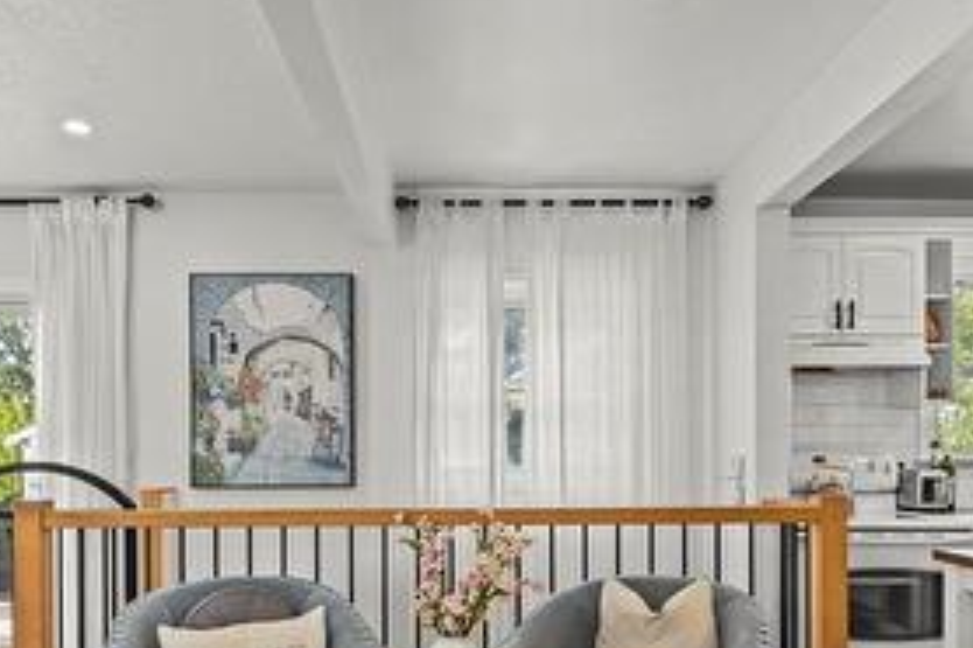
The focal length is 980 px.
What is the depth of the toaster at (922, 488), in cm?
469.9
